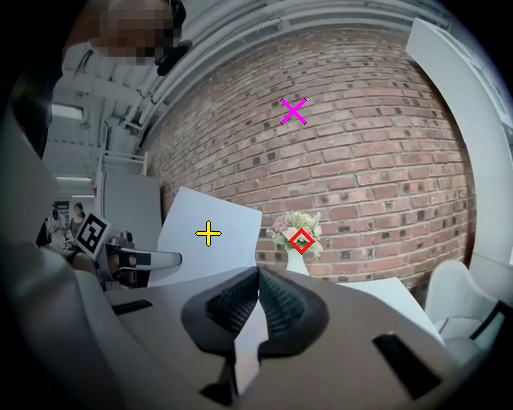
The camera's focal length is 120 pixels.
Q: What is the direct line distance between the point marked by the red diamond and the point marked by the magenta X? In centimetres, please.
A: Roughly 60.9 cm in a straight line.
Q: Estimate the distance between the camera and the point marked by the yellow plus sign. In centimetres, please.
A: Approximately 22.3 cm.
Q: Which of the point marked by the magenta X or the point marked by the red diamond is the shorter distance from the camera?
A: The point marked by the red diamond is nearer the lens.
